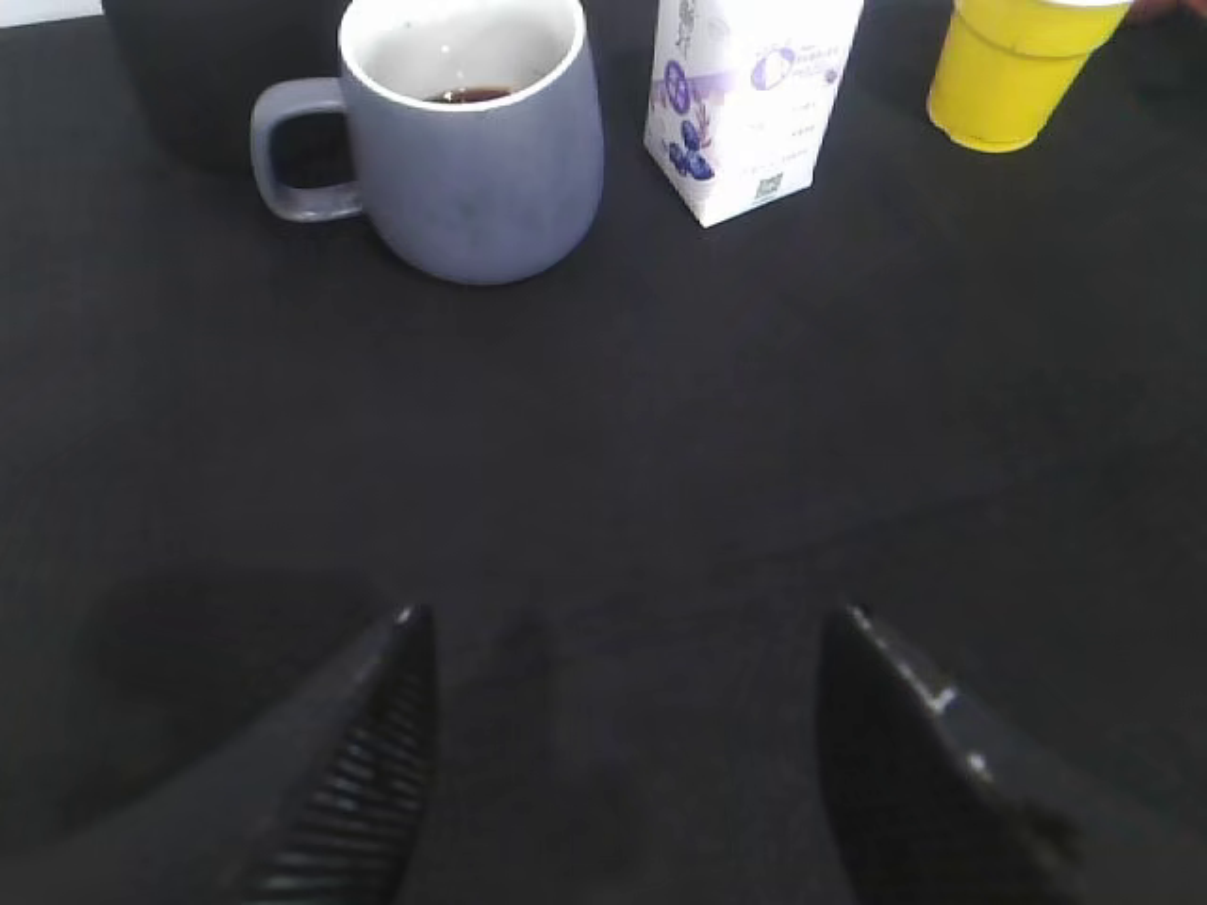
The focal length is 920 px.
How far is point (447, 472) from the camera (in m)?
0.301
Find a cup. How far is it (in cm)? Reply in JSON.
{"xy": [472, 180], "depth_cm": 29.4}
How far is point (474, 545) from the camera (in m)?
0.288
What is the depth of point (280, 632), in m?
0.273
